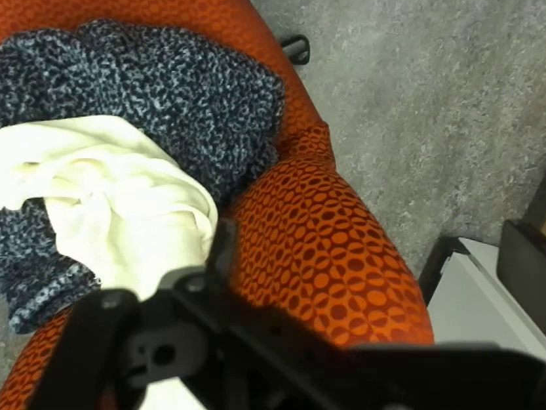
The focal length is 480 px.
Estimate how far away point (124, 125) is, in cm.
59.2
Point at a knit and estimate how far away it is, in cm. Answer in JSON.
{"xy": [180, 82], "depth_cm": 60.5}
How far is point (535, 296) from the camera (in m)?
0.137
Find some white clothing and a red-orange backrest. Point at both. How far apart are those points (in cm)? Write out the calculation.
White clothing: pixel (135, 214), depth: about 55.0 cm
Red-orange backrest: pixel (338, 252), depth: about 38.2 cm
Gap in the image plane: about 21.0 cm
Depth gap = 55.0 - 38.2 = 16.8 cm
Total distance = sqrt(gap in the image plane^2 + depth gap^2) = sqrt(21.0^2 + 16.8^2) = 26.9 cm
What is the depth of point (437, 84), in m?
1.275
